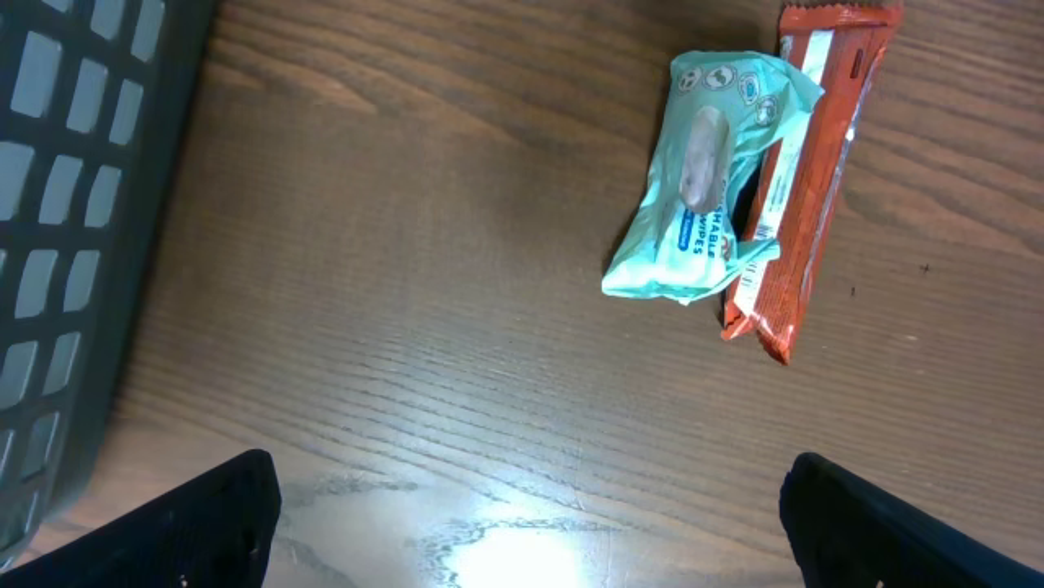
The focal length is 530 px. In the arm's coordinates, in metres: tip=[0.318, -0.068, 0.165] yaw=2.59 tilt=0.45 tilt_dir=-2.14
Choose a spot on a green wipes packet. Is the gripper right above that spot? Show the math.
Green wipes packet: pixel (741, 98)
Going straight down, the gripper lands at: (520, 358)
Offset right in the picture ≈ 0.093 m
Offset up in the picture ≈ 0.117 m
Picture right, in the arm's axes = (cos(yaw), sin(yaw)) = (cos(2.59), sin(2.59)) = (-0.852, 0.524)
Picture up, in the arm's axes = (-sin(yaw), cos(yaw)) = (-0.524, -0.852)
Move = offset right × picture right + offset up × picture up = 0.093 × (-0.852, 0.524) + 0.117 × (-0.524, -0.852) = (-0.141, -0.051) m
Goal = tip + move = (0.318, -0.068) + (-0.141, -0.051) = (0.177, -0.119) m
Length of the move = √((-0.141)² + (-0.051)²) = 0.150 m
Lined up (within 0.02 m)? 0.150 ≥ 0.02, so no
